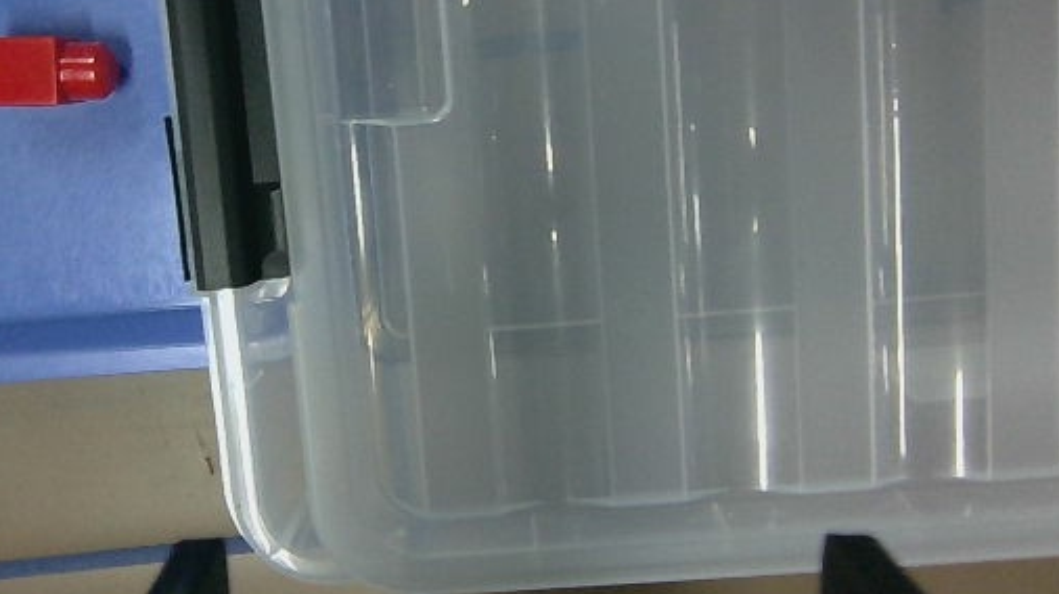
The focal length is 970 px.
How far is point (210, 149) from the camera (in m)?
0.300
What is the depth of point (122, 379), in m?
0.491
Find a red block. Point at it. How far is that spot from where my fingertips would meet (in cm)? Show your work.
Where the fingertips would meet: pixel (530, 546), depth ≈ 16.0 cm
Red block: pixel (19, 70), depth ≈ 44.0 cm
Ahead = object depth - fingertip depth = 44.0 - 16.0 = 28.0 cm
Right of the fingertips ≈ -21.1 cm
Down from the fingertips ≈ -11.5 cm
Total distance = √(ahead² + right² + down²) = √(28.0² + (-21.1)² + (-11.5)²) = 36.9 cm
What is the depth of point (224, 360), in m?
0.311
